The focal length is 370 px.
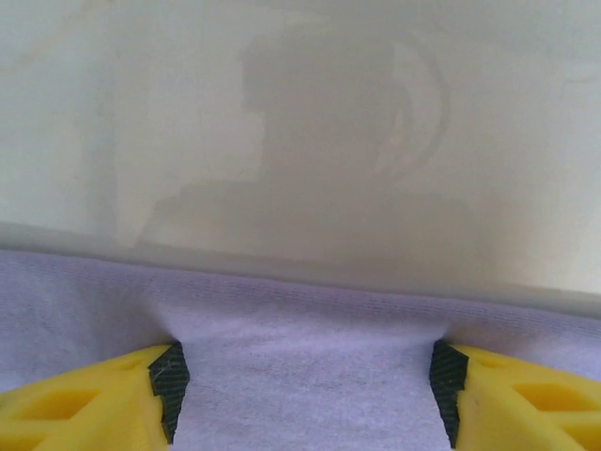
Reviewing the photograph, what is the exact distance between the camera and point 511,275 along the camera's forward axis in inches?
3.38

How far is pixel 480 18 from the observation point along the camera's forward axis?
6.8 cm

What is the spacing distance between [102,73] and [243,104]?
0.094ft

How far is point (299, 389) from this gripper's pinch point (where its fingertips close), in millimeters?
11

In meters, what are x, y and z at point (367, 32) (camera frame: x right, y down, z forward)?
(0.013, -0.036, 0.069)

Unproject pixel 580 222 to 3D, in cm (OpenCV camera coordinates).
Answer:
(6.2, -0.1, 8.1)

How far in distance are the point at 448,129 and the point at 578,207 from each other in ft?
0.11

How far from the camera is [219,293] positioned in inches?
3.51

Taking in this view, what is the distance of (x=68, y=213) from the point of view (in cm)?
8.3

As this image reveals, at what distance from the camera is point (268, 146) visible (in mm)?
77

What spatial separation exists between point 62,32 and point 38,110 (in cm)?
1.7

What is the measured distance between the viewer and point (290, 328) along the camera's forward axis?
3.63 inches

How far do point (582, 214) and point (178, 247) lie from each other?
0.09 metres

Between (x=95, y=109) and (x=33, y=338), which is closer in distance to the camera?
(x=95, y=109)

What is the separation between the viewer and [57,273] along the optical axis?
8.9 cm

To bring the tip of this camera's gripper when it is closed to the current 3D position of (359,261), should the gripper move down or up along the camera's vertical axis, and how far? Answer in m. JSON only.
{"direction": "up", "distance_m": 0.026}

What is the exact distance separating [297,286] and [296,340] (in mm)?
16

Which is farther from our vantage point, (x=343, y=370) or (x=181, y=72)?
(x=343, y=370)

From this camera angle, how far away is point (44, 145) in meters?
0.08

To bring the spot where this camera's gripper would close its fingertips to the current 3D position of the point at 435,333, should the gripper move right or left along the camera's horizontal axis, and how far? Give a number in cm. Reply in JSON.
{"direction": "right", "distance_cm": 3.2}

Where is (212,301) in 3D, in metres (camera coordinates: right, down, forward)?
(-0.021, 0.019, 0.090)

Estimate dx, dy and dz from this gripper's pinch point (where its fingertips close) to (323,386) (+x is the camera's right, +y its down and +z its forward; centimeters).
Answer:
(0.4, 0.8, 0.4)

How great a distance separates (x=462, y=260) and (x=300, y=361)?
0.155ft

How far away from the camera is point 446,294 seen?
8.8 centimetres
